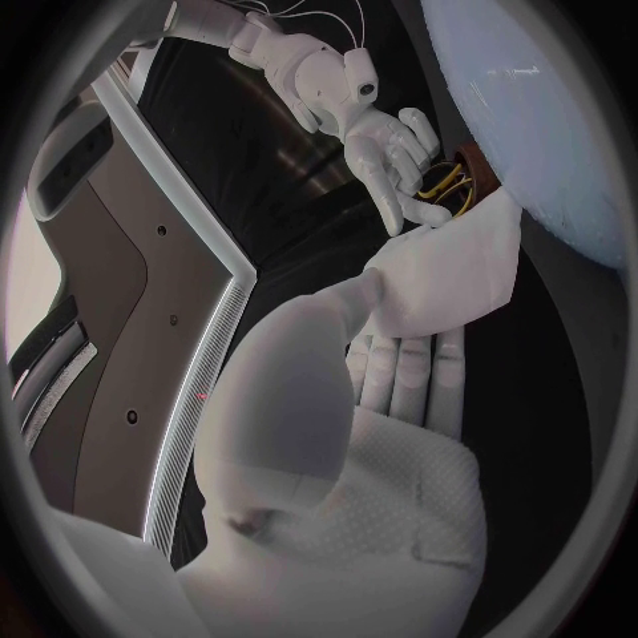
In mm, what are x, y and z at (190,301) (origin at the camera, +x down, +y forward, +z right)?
(-105, 1108, -942)

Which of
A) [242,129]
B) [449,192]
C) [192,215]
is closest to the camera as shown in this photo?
[449,192]

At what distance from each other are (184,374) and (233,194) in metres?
1.109

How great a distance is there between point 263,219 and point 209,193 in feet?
1.735

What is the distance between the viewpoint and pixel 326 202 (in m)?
1.091

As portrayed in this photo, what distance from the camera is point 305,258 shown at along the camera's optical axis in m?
1.171

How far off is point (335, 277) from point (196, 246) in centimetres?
111.8

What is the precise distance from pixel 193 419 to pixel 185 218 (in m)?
1.193

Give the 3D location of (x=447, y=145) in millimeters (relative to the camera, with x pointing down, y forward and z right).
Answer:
(-404, 354, 365)

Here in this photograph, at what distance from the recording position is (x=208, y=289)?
4.029 feet

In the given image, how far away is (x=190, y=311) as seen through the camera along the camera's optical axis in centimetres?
110.1

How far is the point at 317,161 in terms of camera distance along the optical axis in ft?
3.032

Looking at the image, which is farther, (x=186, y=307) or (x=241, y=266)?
(x=241, y=266)

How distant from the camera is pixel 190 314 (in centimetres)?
109.9

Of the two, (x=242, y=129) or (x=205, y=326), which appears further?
(x=205, y=326)

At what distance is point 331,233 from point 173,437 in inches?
59.16

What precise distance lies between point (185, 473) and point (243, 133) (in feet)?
5.969

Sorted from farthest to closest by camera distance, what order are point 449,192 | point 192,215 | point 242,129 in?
point 192,215 > point 242,129 > point 449,192

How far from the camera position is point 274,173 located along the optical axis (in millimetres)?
1018

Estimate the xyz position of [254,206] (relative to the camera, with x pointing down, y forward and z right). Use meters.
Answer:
(-0.682, 1.216, -0.505)

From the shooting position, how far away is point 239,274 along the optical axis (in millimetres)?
1476

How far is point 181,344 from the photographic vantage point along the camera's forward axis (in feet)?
3.348

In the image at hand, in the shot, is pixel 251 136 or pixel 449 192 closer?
pixel 449 192
